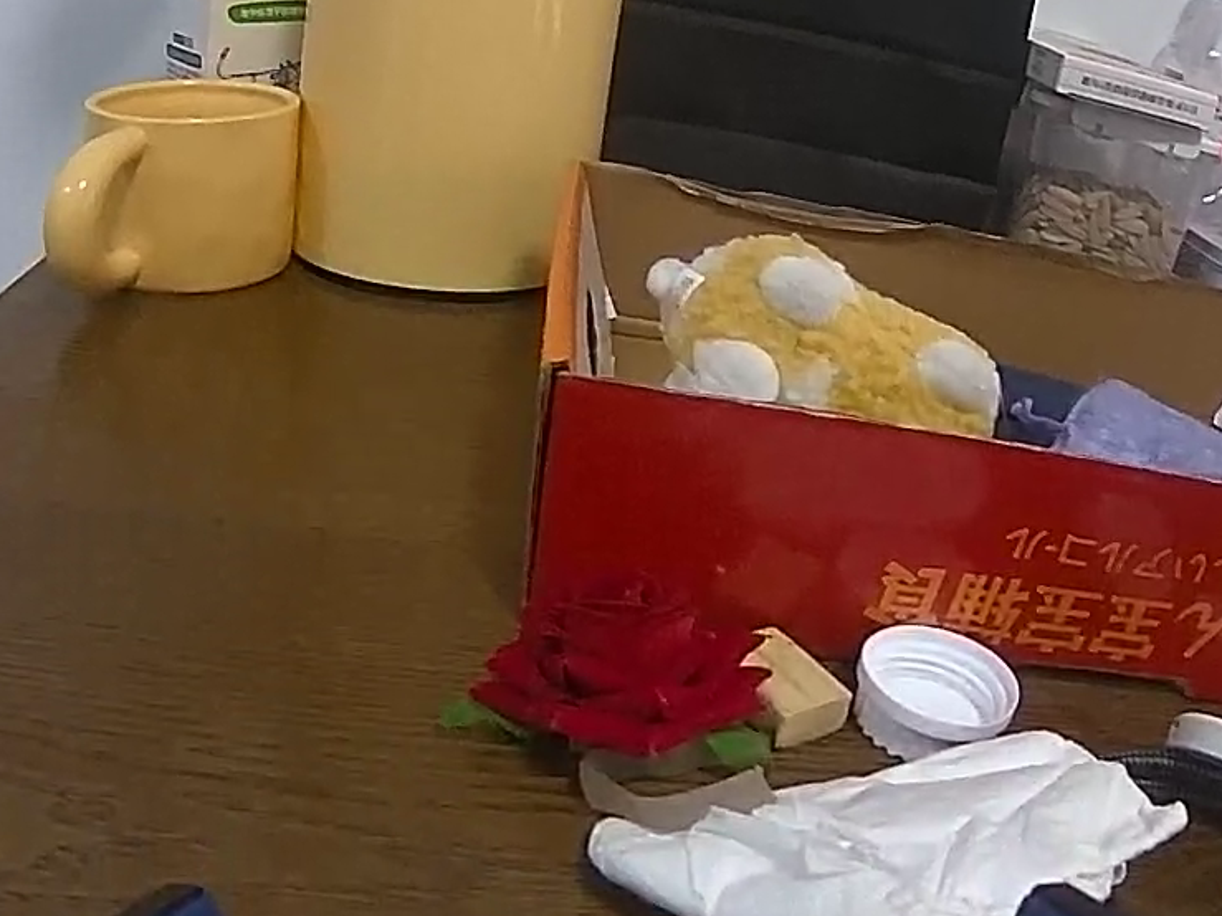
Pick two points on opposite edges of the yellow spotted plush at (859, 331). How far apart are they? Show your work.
Physical size ≈ 9.5 cm
Opposite edges: (655, 300), (984, 351)
Size in pixels = √((984 − 655)² + (351 − 300)²) = 333 px
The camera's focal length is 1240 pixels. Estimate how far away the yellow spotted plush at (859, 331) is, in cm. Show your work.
Distance from the camera = focal length × physical size / size in pixels = 1240 × 9.5 / 333 = 35.4 cm
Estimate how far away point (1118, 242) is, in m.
0.633
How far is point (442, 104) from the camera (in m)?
0.474
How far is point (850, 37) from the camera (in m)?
0.598
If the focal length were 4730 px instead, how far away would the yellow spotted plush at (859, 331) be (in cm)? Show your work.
Distance from the camera = focal length × physical size / size in pixels = 4730 × 9.5 / 333 = 134.9 cm
